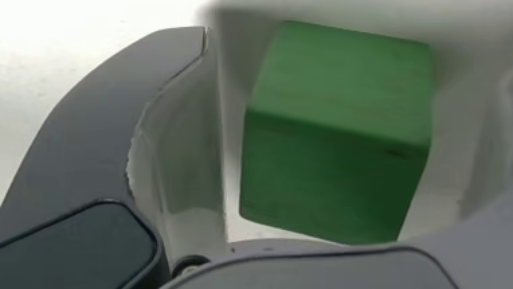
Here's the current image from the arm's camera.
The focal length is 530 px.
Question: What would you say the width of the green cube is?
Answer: 38 mm

